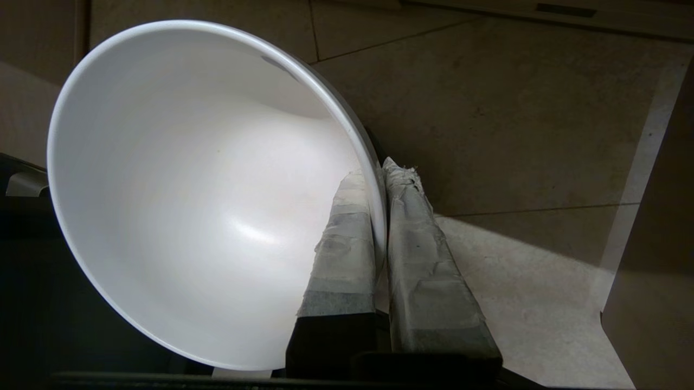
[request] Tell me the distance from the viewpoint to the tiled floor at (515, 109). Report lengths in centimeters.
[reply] That's 58.7 cm.
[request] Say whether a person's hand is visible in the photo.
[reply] No, there is no person's hand in view.
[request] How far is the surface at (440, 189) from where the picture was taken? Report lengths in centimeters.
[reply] Approximately 65.6 cm.
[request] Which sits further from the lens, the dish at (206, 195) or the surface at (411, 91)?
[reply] That's the surface at (411, 91).
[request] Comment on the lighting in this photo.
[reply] The lighting is dim and uneven, with dark shadows over much of the floor and a brighter patch at the lower right.
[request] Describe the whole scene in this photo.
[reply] A gripper with two tape-wrapped fingers is pinching the rim of a plain white bowl, which is tilted so its inside faces the camera. Below is a beige tiled floor, partly in shadow, with furniture-like surfaces near the edges of the view.
